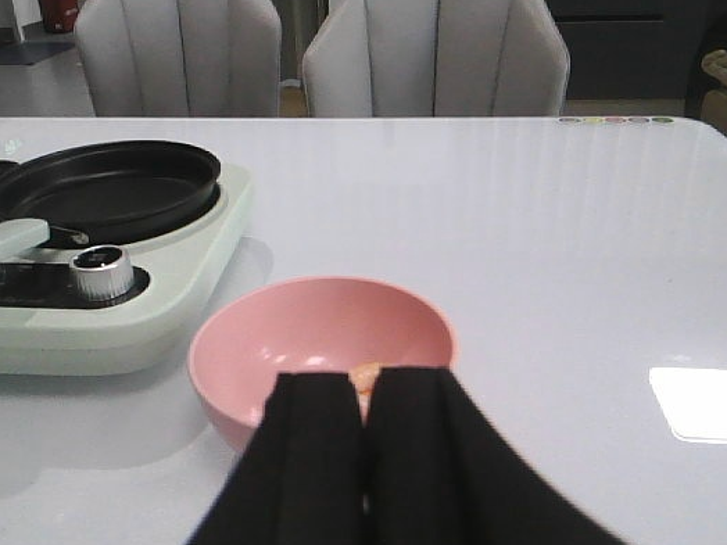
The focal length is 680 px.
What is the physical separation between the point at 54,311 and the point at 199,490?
4.93 inches

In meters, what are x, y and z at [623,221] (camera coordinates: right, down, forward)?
(0.226, -0.045, 0.599)

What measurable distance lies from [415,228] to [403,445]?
505mm

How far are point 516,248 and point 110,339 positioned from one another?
329 mm

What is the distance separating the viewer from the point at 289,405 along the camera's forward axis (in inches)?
4.06

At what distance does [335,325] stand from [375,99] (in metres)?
0.985

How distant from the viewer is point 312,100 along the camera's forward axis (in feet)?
4.080

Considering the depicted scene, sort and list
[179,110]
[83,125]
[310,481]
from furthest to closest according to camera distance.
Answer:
1. [179,110]
2. [83,125]
3. [310,481]

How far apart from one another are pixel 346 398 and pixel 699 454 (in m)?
0.312

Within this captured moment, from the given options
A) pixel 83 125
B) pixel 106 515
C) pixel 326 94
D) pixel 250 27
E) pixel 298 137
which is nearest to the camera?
pixel 106 515

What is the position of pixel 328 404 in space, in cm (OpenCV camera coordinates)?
(-0.5, 2.0, 10.3)

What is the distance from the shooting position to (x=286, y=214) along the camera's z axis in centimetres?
62.4

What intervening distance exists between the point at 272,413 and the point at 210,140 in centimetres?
75.9

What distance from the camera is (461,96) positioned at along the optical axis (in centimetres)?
129.1

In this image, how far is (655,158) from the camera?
0.732 metres

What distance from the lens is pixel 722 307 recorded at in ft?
1.562

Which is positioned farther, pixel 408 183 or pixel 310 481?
pixel 408 183

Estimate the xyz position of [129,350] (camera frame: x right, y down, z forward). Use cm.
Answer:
(-12.6, 4.2, 36.8)

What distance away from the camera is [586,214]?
2.009 ft

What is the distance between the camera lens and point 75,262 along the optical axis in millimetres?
377

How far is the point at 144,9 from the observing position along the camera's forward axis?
65.21 inches

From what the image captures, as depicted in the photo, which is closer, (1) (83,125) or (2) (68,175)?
(2) (68,175)

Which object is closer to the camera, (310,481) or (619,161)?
(310,481)
